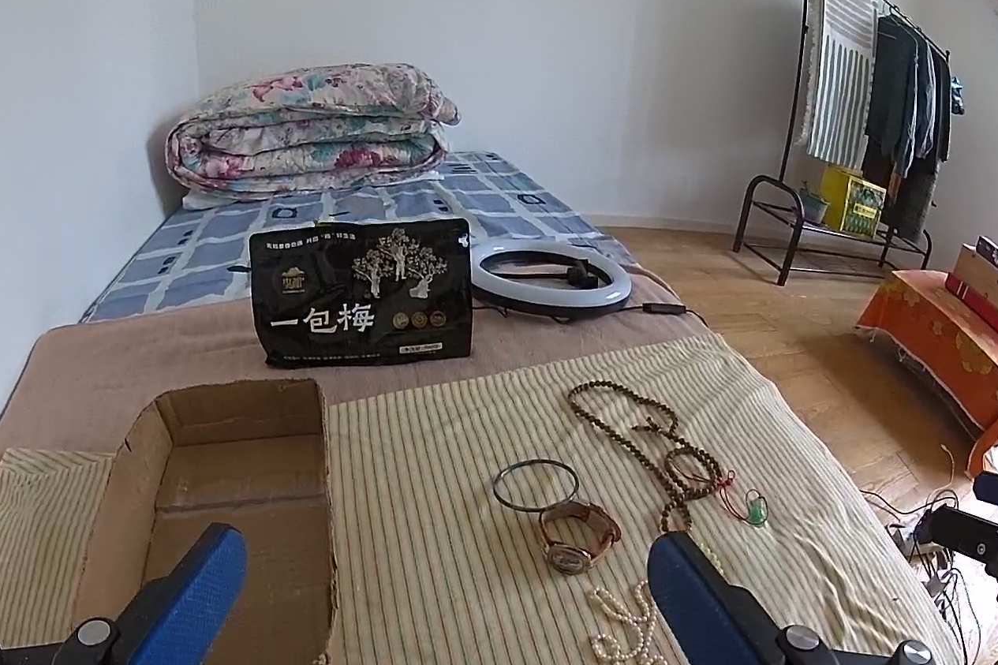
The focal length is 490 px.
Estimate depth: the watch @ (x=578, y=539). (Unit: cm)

35.5 cm.

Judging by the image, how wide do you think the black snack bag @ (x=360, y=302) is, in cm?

15.2 cm.

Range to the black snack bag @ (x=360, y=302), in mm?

505 mm.

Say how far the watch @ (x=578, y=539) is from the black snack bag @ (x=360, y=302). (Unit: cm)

32.1 cm.

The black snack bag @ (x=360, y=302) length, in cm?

23.5 cm.

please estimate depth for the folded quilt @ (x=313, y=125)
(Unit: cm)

103.6 cm.

